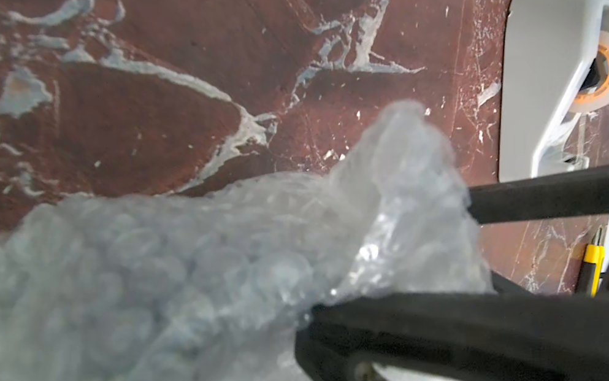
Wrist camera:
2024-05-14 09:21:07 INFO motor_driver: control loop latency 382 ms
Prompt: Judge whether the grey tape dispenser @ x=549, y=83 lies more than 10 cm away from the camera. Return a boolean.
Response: true

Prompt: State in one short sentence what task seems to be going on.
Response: The gripper seems to be grasping or handling something made of or wrapped in bubble wrap.

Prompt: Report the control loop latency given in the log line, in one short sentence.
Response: The control loop latency is 382 ms.

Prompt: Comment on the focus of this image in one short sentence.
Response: The image is somewhat blurry, especially the bubble wrap and gripper close to the camera.

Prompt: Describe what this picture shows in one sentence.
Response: Dark gripper fingers are at a piece of clear bubble wrap over a reddish-brown surface with pale vein-like markings, with a grey object holding an orange ring and a yellow-and-black item at the right edge.

